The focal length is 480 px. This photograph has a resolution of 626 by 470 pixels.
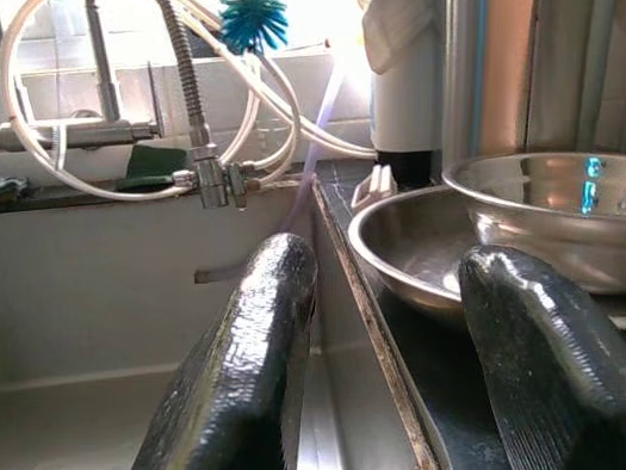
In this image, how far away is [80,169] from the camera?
546mm

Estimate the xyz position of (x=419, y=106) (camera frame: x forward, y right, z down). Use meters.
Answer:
(0.435, 0.098, -0.118)

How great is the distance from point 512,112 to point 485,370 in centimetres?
29.4

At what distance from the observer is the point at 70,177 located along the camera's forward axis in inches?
19.84

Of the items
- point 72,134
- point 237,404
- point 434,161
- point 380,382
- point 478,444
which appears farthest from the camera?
point 72,134

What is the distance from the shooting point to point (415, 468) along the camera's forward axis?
0.16 metres

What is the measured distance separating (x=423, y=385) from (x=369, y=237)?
4.02 inches

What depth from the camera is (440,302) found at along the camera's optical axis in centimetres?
18.1

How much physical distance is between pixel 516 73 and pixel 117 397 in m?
0.55

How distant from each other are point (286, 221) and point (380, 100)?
176 mm

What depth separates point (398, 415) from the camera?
0.18 metres

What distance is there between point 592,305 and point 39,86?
0.61m

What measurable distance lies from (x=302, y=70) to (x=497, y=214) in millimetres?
386

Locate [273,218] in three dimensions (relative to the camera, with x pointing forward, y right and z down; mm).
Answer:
(551, -46, -19)

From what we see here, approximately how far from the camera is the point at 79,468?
479 millimetres

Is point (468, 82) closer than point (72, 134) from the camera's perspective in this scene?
Yes

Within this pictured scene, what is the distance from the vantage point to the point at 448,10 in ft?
1.11

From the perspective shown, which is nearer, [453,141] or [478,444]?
[478,444]

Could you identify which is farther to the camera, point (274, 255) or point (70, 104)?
point (70, 104)

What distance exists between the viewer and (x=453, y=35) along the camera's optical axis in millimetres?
340

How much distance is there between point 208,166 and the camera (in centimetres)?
40.7

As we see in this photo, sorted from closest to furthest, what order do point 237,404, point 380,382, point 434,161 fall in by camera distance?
1. point 237,404
2. point 380,382
3. point 434,161

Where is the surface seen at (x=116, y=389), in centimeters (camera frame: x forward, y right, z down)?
(58.5, -24.5, 19.2)
